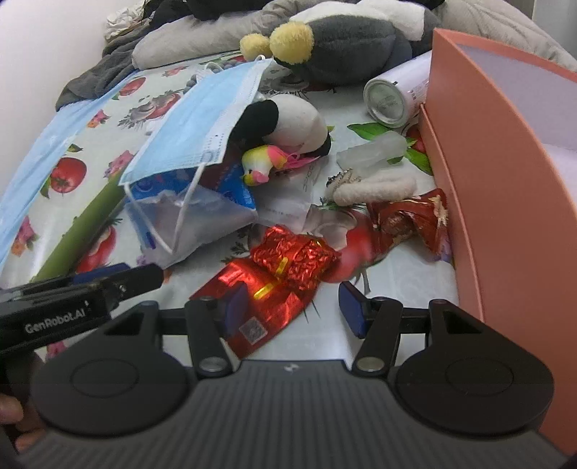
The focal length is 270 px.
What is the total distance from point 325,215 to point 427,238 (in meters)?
0.085

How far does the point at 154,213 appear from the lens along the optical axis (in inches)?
7.04

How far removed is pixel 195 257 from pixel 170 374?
17.4 centimetres

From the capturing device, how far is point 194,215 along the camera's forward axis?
17.6 cm

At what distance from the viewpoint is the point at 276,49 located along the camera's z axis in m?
0.242

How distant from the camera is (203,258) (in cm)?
21.2

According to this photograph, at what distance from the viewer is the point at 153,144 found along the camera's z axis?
189 millimetres

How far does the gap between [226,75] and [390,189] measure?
0.624ft

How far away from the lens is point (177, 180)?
170 mm

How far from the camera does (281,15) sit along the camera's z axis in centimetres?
40.5

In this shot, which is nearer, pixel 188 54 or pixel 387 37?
pixel 387 37

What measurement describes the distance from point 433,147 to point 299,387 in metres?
0.235

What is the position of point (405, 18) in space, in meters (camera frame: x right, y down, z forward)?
(0.158, -0.287, 0.270)

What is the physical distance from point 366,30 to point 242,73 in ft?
0.491

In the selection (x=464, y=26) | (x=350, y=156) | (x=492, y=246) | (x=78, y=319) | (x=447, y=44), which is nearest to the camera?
(x=78, y=319)

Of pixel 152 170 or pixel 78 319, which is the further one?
pixel 152 170

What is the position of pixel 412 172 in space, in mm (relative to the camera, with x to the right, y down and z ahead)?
(113, -48, 234)

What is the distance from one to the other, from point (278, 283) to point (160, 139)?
147 millimetres

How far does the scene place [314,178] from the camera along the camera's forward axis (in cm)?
23.5

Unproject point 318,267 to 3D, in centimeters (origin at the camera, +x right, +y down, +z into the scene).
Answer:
(1.7, 3.0, 17.9)

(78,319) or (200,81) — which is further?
(200,81)

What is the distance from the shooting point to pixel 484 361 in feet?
0.156

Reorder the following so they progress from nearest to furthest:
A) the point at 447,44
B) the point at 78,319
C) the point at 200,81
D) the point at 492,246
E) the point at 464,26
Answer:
1. the point at 78,319
2. the point at 492,246
3. the point at 447,44
4. the point at 200,81
5. the point at 464,26
